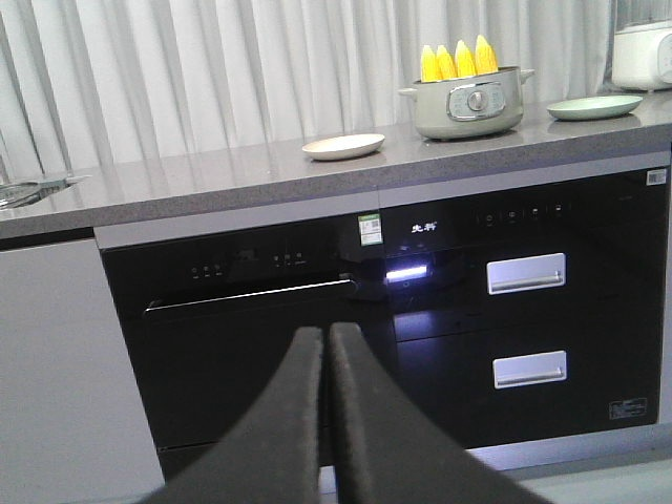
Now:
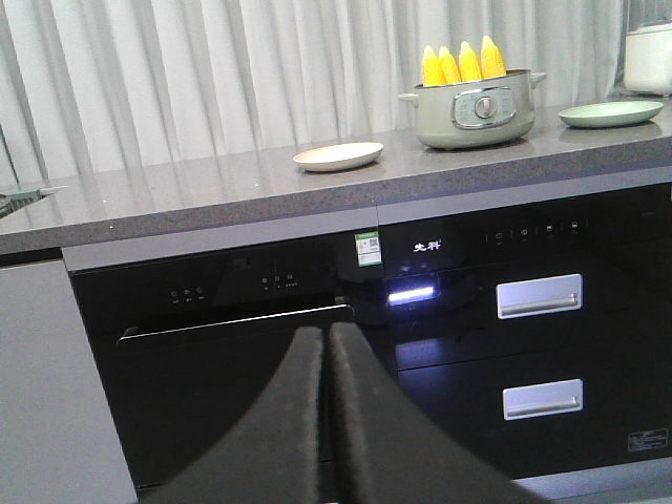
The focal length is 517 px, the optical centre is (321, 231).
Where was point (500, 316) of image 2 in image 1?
[490, 292]
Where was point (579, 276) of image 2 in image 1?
[562, 255]
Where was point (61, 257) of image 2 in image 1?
[93, 236]
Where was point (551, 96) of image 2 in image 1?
[544, 91]
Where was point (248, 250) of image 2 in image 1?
[261, 230]
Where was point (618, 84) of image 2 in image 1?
[607, 81]
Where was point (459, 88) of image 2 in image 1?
[454, 83]
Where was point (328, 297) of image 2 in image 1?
[333, 274]
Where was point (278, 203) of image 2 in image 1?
[289, 187]
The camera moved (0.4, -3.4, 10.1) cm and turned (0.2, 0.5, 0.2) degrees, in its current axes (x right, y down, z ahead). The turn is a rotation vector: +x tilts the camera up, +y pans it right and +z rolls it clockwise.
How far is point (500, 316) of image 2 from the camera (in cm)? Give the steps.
Same point in image 1: (490, 292)
Lens distortion: small
Without the rotation = (490, 292) rotated by (-0.2, -0.5, -0.2) degrees = (485, 293)
Parallax in y = 293 - 316 = -23 px
Pixels from centre = 293 - 231 = 62 px
Depth = (focal length · move down - pixels from centre · move ahead) / parallax = (517 · (-3.4) - 62 · 10.1) / (-23) = (-1757.8 - 626.2) / (-23) = -2384 / (-23) = 103.7 cm
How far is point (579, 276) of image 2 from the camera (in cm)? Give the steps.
Same point in image 1: (562, 255)
Lens distortion: small
Without the rotation = (562, 255) rotated by (-0.2, -0.5, -0.2) degrees = (557, 256)
Parallax in x = 557 - 579 = -22 px
Pixels from centre = 557 - 321 = 236 px
Depth = (focal length · move right - pixels from centre · move ahead) / parallax = (517 · 0.4 - 236 · 10.1) / (-22) = (206.8 - 2383.6) / (-22) = -2176.8 / (-22) = 98.9 cm
